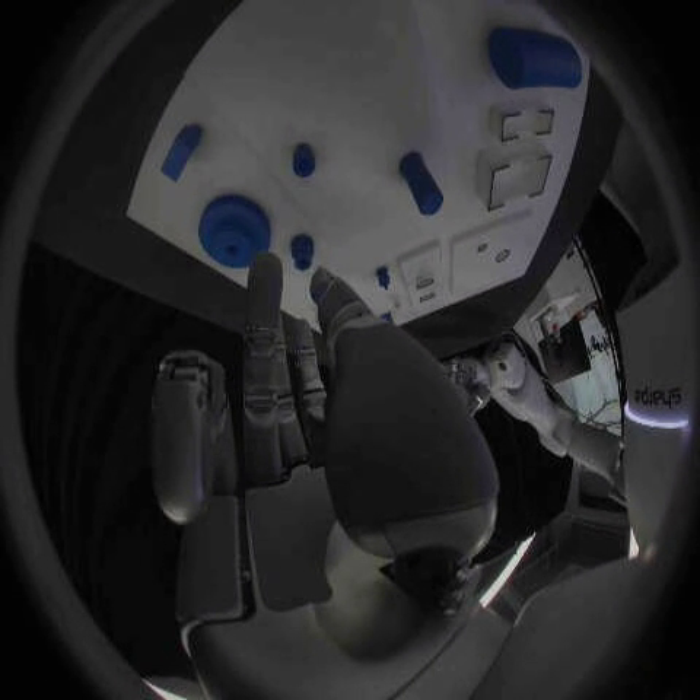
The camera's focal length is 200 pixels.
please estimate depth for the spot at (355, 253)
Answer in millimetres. 198 millimetres
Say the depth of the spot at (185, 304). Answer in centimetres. 21 centimetres
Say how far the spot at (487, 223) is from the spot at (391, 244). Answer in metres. 0.12 metres
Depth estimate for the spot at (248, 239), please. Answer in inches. 5 inches
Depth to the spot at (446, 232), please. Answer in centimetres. 18 centimetres
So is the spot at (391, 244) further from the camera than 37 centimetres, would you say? No
